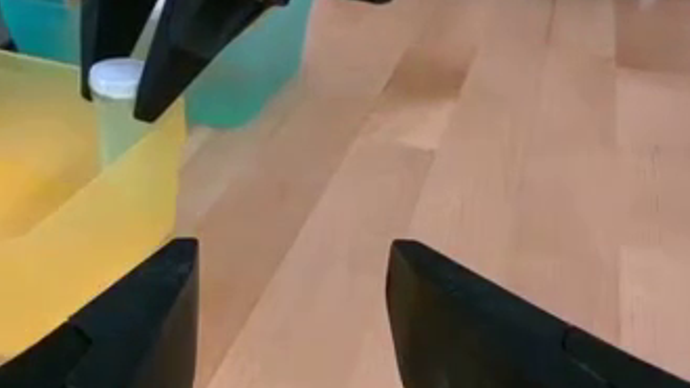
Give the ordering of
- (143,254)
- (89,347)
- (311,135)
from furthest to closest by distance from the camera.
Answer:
(311,135) → (143,254) → (89,347)

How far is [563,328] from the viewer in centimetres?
7.9

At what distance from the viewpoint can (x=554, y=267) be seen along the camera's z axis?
32.4cm

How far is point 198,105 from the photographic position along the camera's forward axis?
0.40 metres

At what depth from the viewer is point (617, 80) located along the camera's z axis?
0.48 meters

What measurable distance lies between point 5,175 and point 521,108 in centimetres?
31.4

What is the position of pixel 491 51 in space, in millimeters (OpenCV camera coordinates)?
(105, -105, 516)

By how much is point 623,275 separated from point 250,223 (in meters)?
0.17

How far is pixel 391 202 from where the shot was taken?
0.35 metres

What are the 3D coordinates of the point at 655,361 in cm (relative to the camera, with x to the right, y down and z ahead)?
(11.6, 6.3, 28.3)

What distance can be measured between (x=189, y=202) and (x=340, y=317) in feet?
0.35

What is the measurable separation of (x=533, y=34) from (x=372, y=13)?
4.94 inches

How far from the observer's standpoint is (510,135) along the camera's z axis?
1.368 ft

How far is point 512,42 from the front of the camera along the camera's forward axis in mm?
528

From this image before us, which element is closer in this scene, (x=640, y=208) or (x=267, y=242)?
(x=267, y=242)

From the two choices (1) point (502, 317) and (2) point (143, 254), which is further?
(2) point (143, 254)

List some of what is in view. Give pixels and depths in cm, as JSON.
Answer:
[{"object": "teal bin", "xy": [256, 61], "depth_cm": 39.5}]

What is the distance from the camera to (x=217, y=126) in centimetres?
40.5
